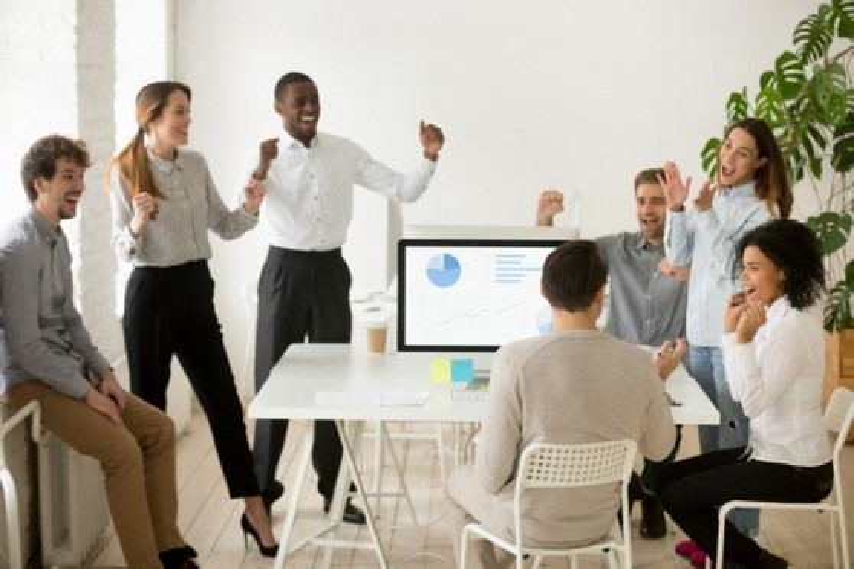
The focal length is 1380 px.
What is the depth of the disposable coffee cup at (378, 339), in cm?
447.7
